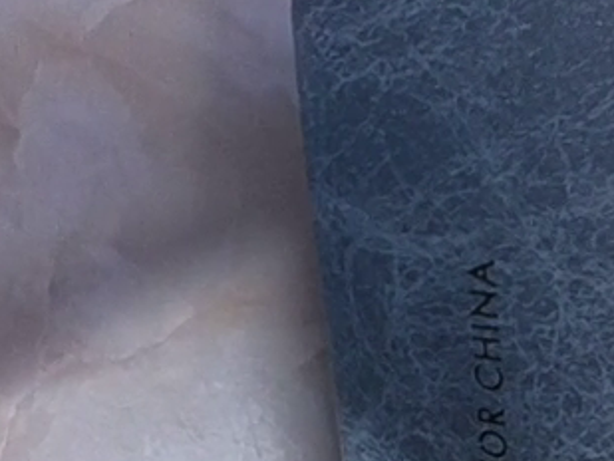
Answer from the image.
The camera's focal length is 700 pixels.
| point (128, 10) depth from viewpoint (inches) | 4.9 |
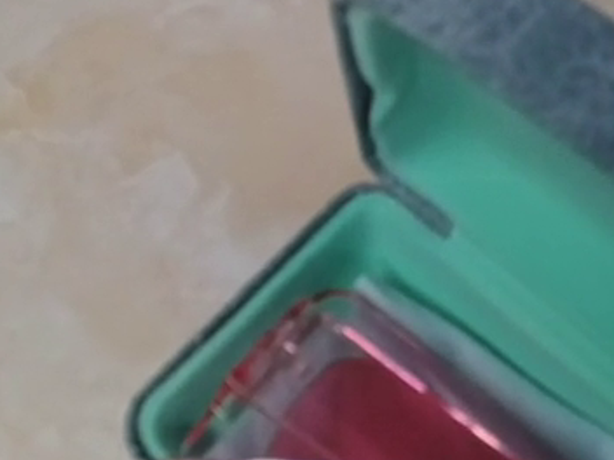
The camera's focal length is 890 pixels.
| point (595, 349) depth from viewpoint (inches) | 5.8 |
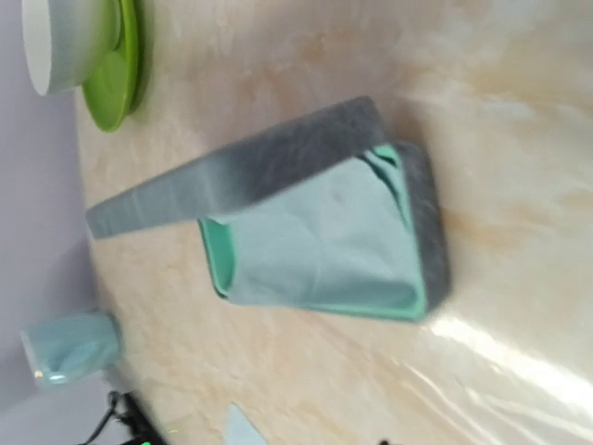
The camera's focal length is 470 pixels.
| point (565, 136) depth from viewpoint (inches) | 5.0 |
